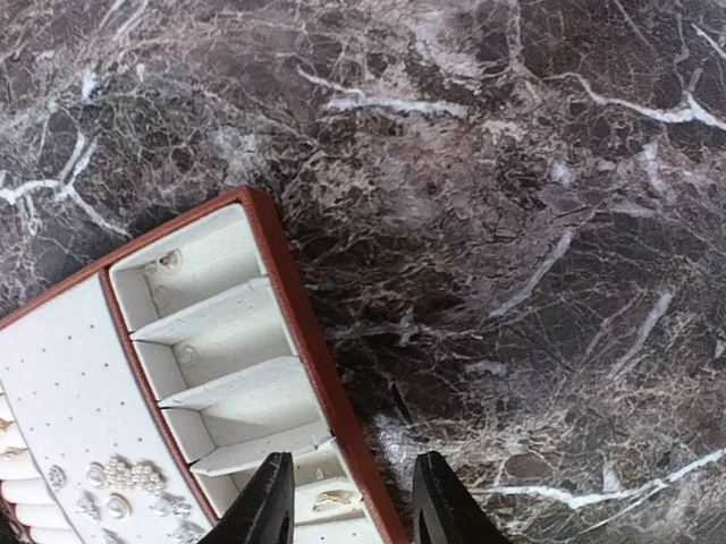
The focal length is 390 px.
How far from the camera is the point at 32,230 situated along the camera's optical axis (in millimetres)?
140

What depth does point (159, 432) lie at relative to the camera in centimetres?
11.4

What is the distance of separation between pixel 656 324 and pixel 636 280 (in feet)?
0.069

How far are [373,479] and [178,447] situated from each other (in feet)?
0.224

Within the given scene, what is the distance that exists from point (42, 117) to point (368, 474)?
0.691ft

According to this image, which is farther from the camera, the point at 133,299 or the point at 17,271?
the point at 17,271

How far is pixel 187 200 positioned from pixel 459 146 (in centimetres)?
9.7

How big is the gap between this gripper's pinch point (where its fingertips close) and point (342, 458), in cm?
1.5

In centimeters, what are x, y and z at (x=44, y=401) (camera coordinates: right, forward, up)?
(-12.7, 12.0, -5.3)

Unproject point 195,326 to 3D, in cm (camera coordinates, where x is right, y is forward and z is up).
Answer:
(-5.2, 12.2, -1.8)

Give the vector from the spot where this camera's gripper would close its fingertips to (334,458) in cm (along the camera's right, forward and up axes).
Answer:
(-0.7, 3.4, -1.4)

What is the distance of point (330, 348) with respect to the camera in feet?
0.427

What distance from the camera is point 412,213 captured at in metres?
0.125

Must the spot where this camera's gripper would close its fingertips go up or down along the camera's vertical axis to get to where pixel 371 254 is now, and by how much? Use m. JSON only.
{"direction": "up", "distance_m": 0.058}

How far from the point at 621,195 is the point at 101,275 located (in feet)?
0.607

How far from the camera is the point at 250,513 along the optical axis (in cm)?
6.4

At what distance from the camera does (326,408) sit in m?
0.108

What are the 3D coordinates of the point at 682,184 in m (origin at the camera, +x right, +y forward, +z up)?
(0.131, 0.113, 0.035)

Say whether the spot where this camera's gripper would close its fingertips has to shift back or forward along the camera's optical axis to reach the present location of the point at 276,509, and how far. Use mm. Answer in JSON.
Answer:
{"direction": "back", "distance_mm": 18}

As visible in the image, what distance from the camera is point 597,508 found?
0.125 m

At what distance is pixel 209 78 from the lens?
127 mm

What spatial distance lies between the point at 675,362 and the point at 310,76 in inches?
7.13

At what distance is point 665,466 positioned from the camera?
4.77 inches

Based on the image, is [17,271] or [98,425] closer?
[98,425]
